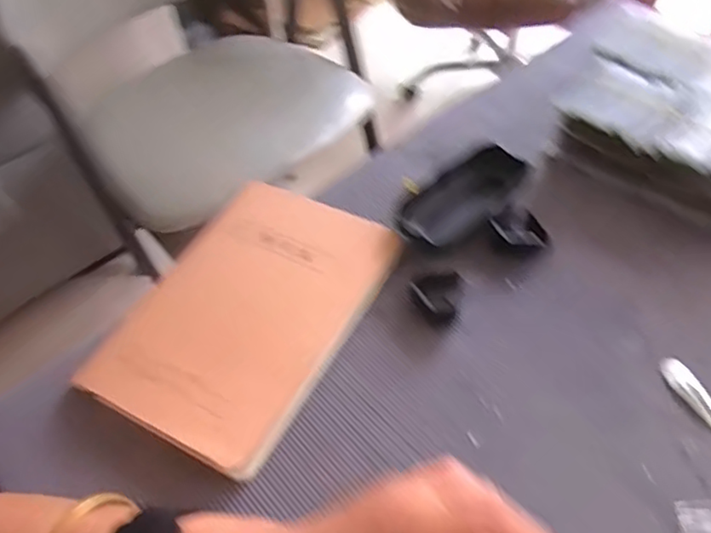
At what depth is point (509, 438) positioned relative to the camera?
14.15 inches

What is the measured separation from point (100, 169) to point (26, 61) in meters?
0.255

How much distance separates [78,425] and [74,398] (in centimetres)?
2.1

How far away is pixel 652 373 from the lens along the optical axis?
0.376 meters

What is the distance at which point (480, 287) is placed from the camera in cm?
42.1

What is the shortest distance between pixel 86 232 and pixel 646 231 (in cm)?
111.1

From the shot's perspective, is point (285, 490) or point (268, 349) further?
point (268, 349)

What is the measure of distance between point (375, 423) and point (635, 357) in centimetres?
16.7

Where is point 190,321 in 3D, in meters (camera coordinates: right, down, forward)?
(-0.111, 0.037, 0.413)

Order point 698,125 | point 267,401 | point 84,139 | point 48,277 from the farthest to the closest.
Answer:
point 48,277 → point 84,139 → point 698,125 → point 267,401

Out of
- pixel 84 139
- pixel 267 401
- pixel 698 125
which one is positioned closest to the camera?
pixel 267 401

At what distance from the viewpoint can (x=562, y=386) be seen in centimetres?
37.6

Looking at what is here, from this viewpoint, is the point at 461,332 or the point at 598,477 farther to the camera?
the point at 461,332

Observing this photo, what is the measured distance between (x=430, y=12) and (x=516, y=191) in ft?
2.832

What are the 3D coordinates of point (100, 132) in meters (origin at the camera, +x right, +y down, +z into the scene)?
(-0.464, -0.244, 1.123)

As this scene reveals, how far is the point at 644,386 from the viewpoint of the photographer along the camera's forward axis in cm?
37.2

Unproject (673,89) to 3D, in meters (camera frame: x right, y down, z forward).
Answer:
(0.240, -0.133, 0.467)

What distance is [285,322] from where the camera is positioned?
41.1cm

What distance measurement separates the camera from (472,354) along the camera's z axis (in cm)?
39.3

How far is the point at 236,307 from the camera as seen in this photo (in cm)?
41.6

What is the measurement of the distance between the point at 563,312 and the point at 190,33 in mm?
1507

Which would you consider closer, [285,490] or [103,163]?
[285,490]

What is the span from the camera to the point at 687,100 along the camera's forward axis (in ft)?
1.481
